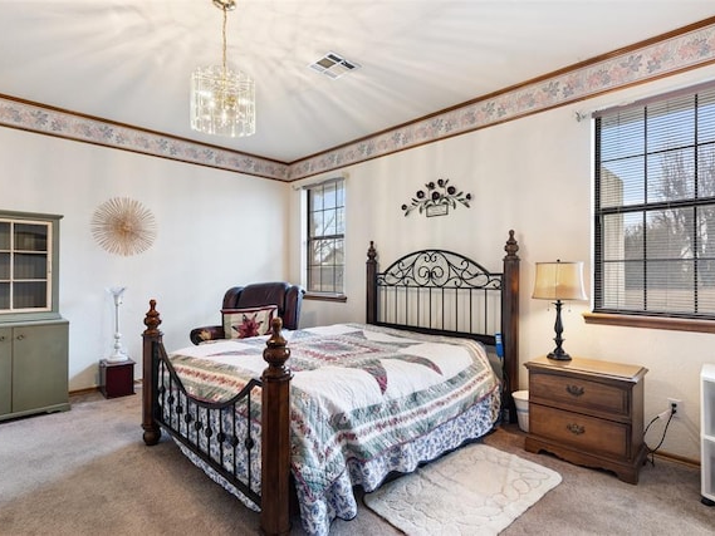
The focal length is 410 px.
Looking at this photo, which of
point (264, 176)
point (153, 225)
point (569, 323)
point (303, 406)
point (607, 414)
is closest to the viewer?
point (303, 406)

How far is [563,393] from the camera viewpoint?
8.33ft

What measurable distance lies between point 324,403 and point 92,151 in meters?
3.74

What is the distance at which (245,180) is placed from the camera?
5.20 metres

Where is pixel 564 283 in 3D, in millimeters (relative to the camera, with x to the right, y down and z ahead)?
(1372, 99, 2654)

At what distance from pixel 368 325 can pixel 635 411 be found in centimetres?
229

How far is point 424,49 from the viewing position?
276 centimetres

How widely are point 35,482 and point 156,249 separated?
2.58 m

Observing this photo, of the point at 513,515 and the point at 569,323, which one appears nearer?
the point at 513,515

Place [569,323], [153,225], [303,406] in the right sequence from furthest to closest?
[153,225], [569,323], [303,406]

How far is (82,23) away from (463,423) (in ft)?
11.3

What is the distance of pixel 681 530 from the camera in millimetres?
1860

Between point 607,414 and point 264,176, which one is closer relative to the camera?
point 607,414

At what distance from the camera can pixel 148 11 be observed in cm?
236

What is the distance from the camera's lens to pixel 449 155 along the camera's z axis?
377cm

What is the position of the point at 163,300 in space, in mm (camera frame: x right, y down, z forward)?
(-2119, 358, 4490)

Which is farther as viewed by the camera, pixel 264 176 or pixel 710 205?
pixel 264 176

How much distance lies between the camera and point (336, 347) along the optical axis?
291 cm

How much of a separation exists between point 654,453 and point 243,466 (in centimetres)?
257

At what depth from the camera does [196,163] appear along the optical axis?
477 centimetres

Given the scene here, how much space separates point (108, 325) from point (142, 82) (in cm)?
237

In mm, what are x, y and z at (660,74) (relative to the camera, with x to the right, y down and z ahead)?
(1976, -1262, 2604)

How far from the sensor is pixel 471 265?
3577 mm
